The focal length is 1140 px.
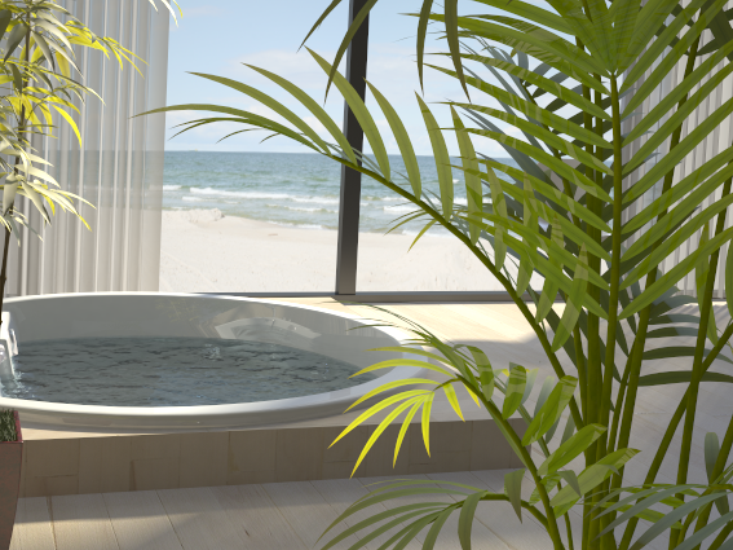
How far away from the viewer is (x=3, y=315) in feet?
12.3

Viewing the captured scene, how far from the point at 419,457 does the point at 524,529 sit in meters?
0.39

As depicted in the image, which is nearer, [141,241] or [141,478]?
[141,478]

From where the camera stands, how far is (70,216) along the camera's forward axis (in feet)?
14.7

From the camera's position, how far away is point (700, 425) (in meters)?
3.35

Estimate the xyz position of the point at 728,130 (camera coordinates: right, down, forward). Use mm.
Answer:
(1696, -680, 5366)

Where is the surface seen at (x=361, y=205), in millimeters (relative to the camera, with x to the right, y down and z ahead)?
(-71, -949, 15502)

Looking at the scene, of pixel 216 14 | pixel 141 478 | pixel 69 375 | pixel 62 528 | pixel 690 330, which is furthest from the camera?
pixel 216 14

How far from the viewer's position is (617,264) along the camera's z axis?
1029 millimetres

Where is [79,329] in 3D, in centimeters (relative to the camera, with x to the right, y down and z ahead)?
(-99, 19, 396)

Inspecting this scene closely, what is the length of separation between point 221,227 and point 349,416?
12.6 m

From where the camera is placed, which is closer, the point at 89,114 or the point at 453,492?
the point at 453,492

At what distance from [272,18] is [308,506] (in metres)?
13.0

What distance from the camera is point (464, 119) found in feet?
50.7

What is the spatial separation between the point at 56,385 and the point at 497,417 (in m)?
2.47

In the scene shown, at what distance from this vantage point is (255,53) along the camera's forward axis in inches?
588

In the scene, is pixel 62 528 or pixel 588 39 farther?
pixel 62 528

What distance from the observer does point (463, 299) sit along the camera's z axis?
16.9 ft

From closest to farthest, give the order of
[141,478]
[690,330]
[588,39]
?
[588,39], [690,330], [141,478]

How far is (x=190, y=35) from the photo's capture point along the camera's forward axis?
48.2ft

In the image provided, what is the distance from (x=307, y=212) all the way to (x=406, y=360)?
1411cm

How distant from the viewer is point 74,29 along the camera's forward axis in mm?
2082

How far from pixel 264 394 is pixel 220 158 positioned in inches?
471
